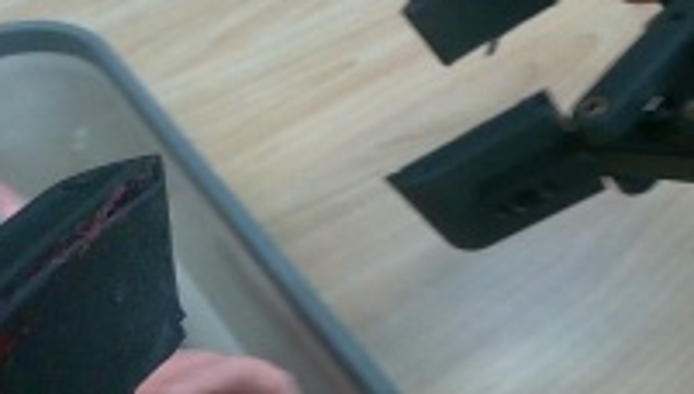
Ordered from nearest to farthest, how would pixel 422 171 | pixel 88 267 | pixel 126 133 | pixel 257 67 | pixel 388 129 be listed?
1. pixel 88 267
2. pixel 422 171
3. pixel 126 133
4. pixel 388 129
5. pixel 257 67

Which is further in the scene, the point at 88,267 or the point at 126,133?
the point at 126,133

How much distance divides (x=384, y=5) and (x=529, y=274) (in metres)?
0.193

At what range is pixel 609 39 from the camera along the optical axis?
39.3 centimetres

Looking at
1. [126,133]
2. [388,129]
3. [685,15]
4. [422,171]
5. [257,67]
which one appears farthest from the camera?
[257,67]

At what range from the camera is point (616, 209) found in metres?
0.321

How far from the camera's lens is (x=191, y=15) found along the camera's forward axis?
426 mm

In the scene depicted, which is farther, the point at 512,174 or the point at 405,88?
the point at 405,88

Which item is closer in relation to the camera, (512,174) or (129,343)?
(129,343)

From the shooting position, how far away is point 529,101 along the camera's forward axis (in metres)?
0.143

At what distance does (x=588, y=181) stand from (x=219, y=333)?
180mm

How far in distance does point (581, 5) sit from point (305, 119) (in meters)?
0.176

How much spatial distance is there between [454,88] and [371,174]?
0.071m

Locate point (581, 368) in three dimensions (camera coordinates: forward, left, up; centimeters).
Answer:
(27.5, -8.8, -6.4)

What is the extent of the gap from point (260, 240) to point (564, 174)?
0.098m

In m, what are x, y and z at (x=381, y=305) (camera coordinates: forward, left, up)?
(0.299, -0.015, -0.043)

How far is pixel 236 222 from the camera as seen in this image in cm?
21.9

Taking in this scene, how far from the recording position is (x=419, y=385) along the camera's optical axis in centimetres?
27.7

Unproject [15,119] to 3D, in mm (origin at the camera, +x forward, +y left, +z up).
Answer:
(302, 125, 30)

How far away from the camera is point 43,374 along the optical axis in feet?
0.239

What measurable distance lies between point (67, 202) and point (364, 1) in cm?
36.2

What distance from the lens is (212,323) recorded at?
29.0 cm

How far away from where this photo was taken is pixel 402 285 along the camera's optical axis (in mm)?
305
